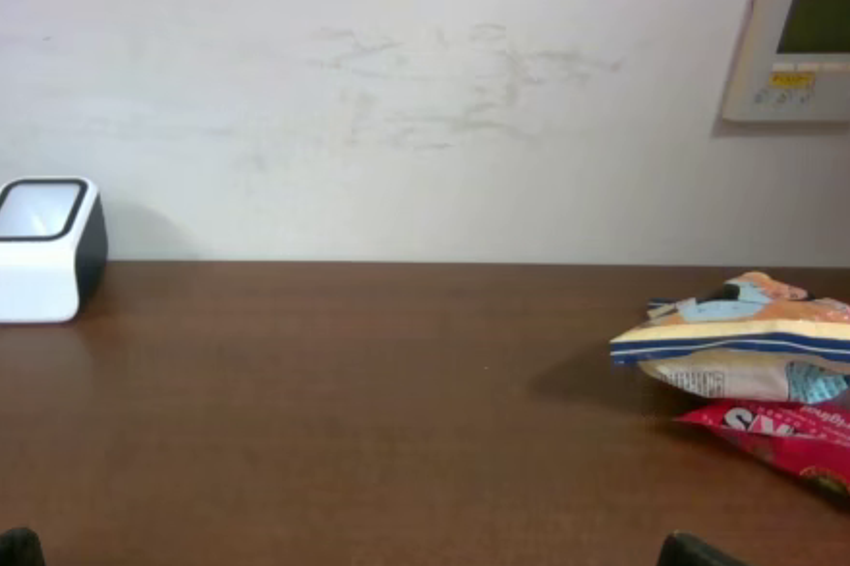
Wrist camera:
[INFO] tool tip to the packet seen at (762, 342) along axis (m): 0.198
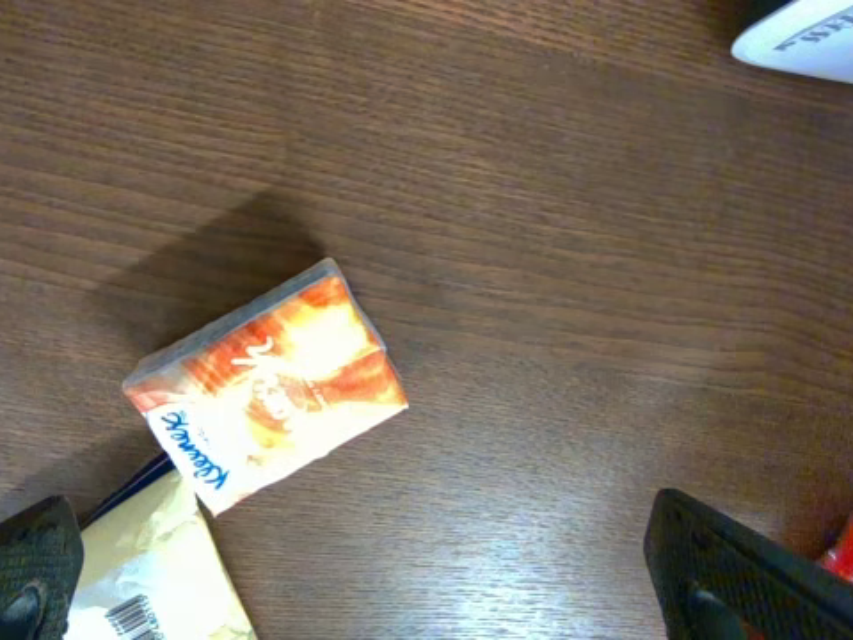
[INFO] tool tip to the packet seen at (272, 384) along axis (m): 0.076
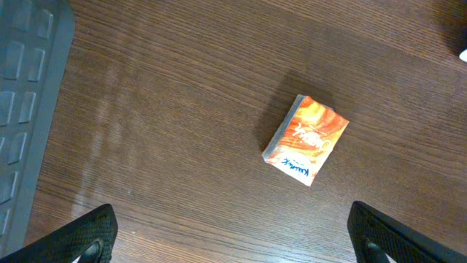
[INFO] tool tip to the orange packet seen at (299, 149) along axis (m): 0.122
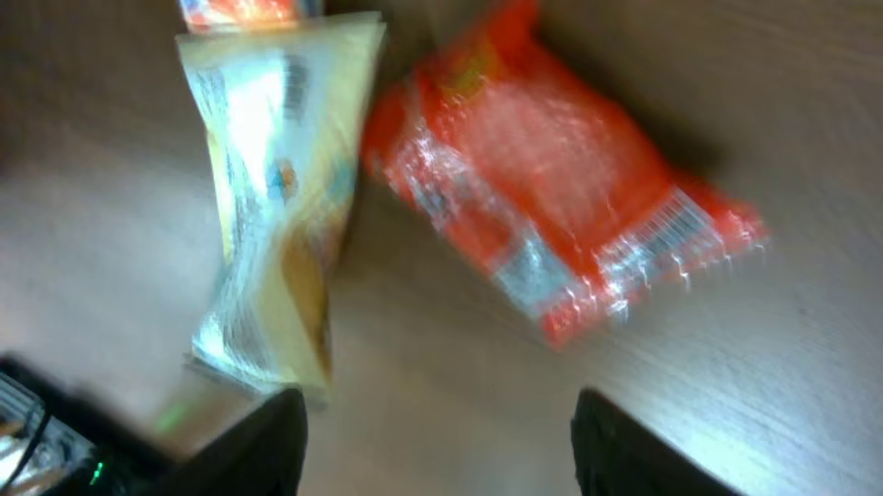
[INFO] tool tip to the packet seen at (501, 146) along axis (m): 0.116
